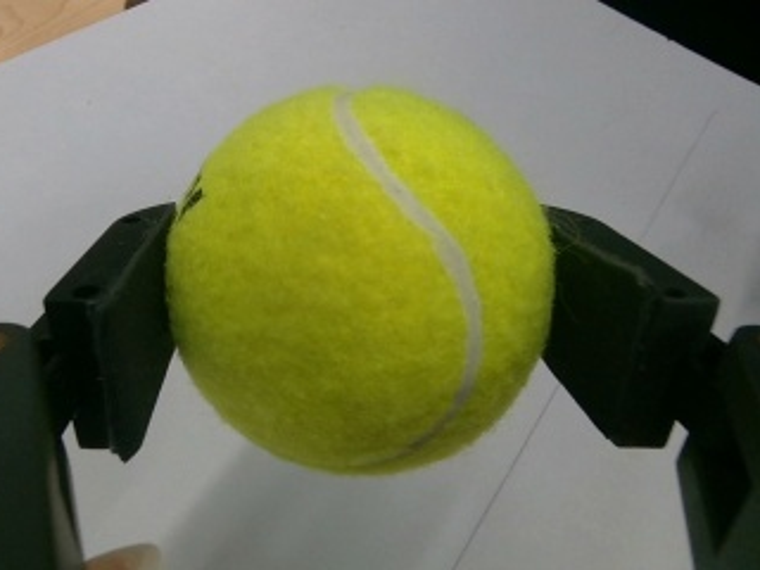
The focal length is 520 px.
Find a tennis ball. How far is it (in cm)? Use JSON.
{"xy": [357, 274], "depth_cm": 7.4}
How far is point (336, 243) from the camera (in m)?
0.074
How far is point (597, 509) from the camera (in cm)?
18.9
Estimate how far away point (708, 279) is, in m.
0.261
